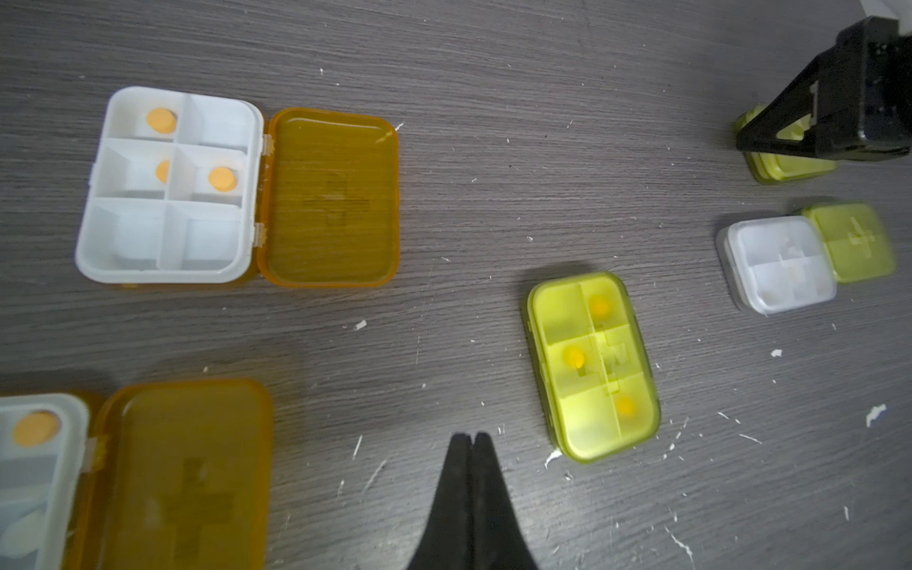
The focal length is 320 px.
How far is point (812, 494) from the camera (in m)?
0.232
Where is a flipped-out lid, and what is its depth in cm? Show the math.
Location: (327, 242)
Edge pixels: (327, 111), (327, 286)
Apparent size = 286 − 111 = 175 px
Physical size ≈ 9.9 cm
Distance from the camera = focal length × physical size ÷ apparent size = 320 × 9.9 ÷ 175 = 18.1 cm
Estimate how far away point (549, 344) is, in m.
0.188
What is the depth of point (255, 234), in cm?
16.1
